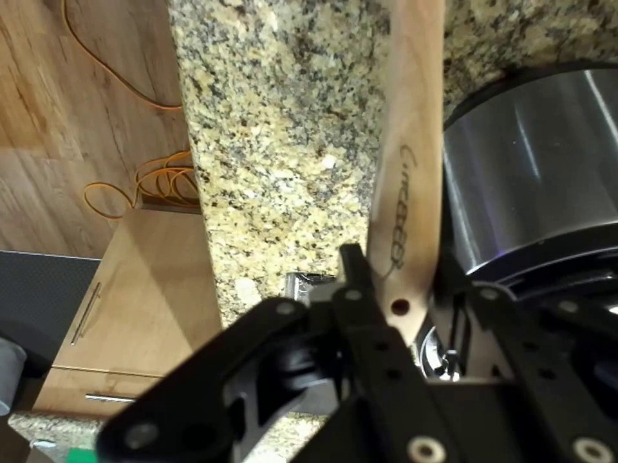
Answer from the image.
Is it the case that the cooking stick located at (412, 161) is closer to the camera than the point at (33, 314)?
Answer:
Yep
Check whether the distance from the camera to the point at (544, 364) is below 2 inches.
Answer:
Nope
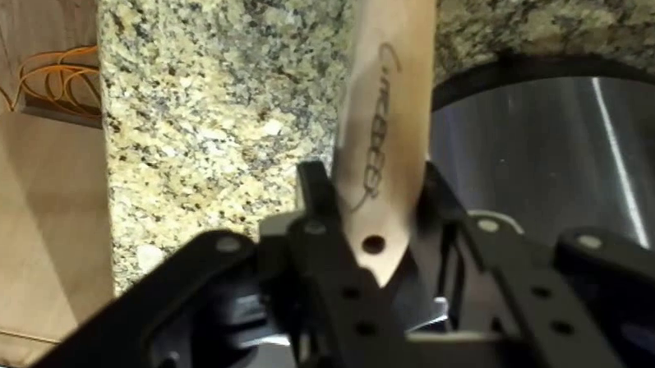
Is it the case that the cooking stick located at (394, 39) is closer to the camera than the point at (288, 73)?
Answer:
Yep
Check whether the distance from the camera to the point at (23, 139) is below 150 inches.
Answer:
Yep
